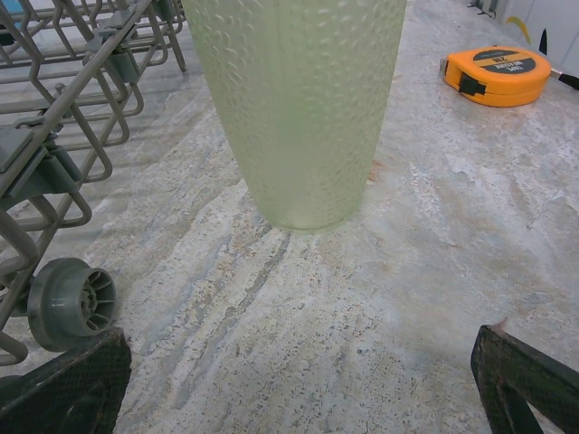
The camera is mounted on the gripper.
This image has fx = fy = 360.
straight-line distance the dish rack at [68, 101] to the pale green cup at [298, 108]: 9 cm
straight-line distance point [441, 212] to point [77, 325]: 17 cm
straight-line distance point [432, 361] to point [18, 383]: 13 cm
straight-line distance point [392, 416] to point [559, 406]: 7 cm
closer: point [559, 406] or the dish rack at [68, 101]: point [559, 406]
the pale green cup at [298, 108] vs point [18, 383] closest: point [18, 383]
range to point [441, 212]: 18 cm
